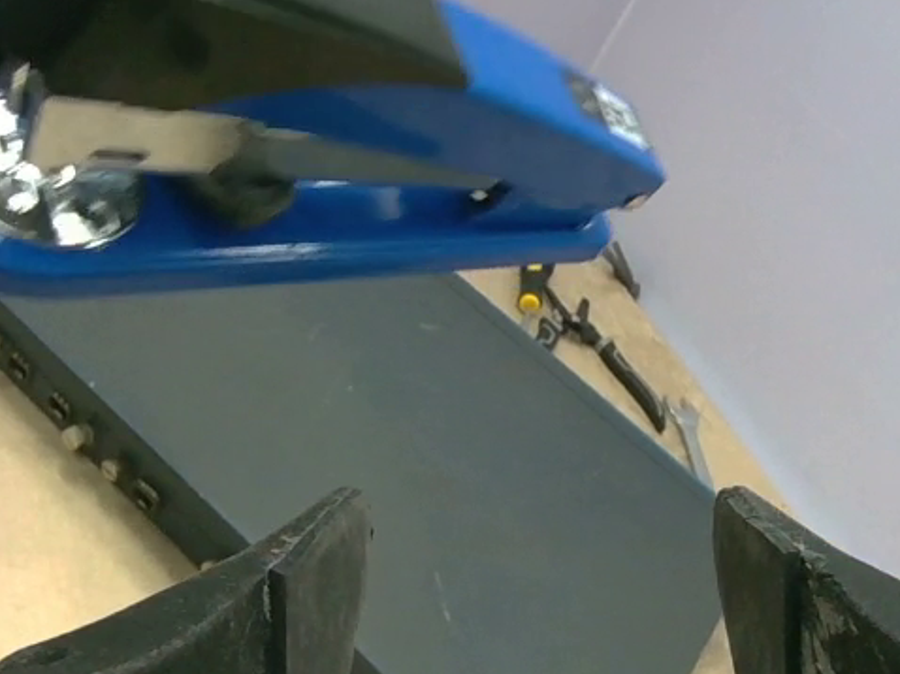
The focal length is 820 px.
- the blue stapler depth value: 12.7 cm
- L/R offset to the blue stapler: Left: 5.2 cm
